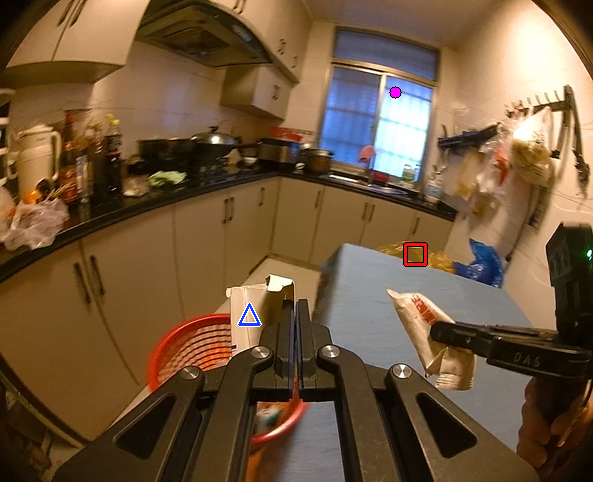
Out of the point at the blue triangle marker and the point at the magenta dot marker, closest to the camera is the point at the blue triangle marker.
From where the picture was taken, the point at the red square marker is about 112.8 cm away.
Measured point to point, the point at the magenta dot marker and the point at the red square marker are 181.3 cm apart.
